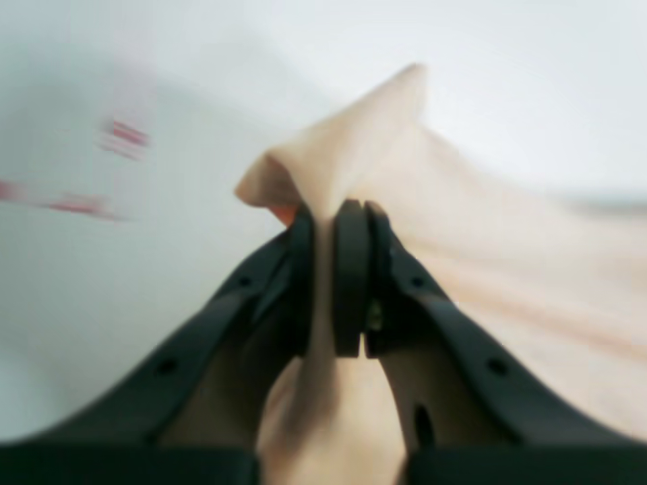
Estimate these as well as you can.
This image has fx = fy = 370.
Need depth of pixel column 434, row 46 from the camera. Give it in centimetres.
roughly 20.1 cm
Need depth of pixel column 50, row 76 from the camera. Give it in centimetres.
roughly 16.5 cm
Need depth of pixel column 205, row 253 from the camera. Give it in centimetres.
roughly 16.7 cm
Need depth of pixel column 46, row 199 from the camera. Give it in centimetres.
roughly 15.9 cm
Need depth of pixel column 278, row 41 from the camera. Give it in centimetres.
roughly 18.6 cm
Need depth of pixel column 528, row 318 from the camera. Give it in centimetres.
roughly 19.0 cm
